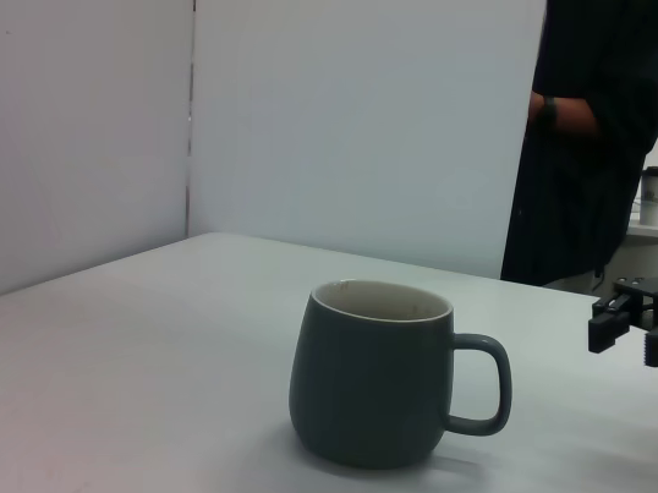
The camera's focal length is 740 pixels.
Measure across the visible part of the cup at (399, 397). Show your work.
Real span ~ 10.8 cm
Edges: (393, 468), (410, 287)
Apparent span = sqrt((410 - 393)**2 + (468 - 287)**2) = 182 px
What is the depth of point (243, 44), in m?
0.87
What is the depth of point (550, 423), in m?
0.49
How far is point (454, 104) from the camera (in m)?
0.84
